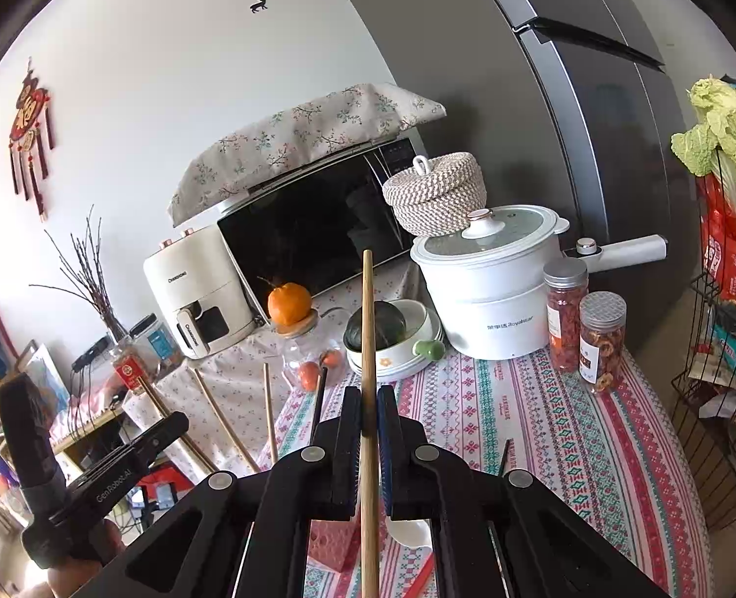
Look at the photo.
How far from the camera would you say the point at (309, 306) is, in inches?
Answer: Maybe 20.7 in.
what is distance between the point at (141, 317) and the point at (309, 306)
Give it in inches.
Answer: approx 28.3 in
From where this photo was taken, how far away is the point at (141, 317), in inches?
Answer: 31.8 in from the camera.
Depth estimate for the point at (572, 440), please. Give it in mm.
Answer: That's 249 mm.
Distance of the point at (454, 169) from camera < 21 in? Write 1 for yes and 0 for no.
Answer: 1
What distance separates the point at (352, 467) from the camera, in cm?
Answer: Its depth is about 7.4 cm.
